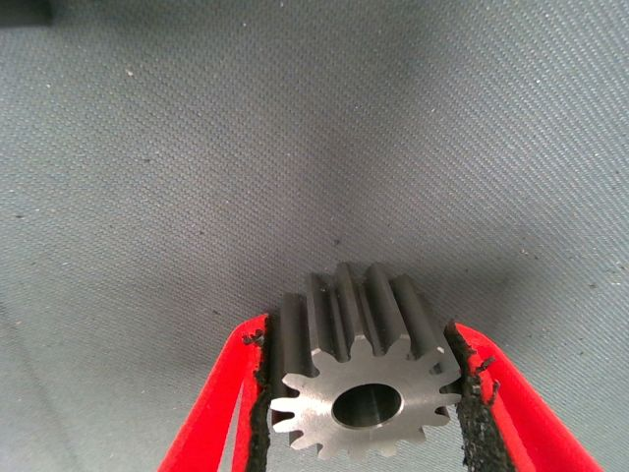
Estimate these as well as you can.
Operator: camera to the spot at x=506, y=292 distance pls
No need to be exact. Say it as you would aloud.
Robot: Eleven centimetres.
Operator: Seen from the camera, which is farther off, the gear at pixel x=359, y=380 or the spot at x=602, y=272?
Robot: The spot at x=602, y=272.
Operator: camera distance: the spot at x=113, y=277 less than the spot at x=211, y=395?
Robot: No.
